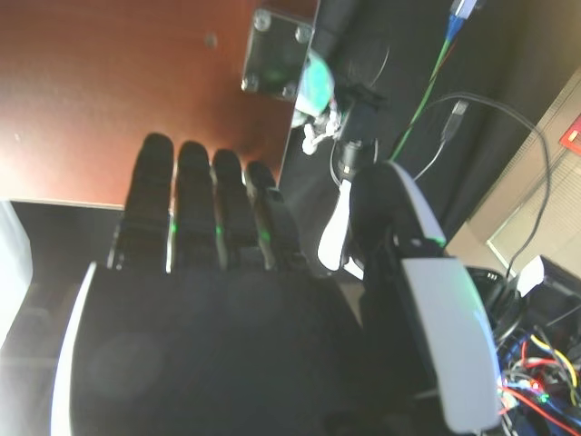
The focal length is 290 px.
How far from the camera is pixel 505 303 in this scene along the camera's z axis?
396 millimetres

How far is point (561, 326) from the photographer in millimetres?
304

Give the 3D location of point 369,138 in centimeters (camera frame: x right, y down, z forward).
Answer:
(12.3, -15.1, 45.2)

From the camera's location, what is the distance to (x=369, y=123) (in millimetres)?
437

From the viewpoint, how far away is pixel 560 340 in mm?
307

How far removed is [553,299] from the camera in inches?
14.24

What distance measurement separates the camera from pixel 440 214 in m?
1.263

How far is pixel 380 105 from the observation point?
0.436 meters

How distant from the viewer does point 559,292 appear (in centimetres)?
35.9

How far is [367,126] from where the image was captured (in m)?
0.438
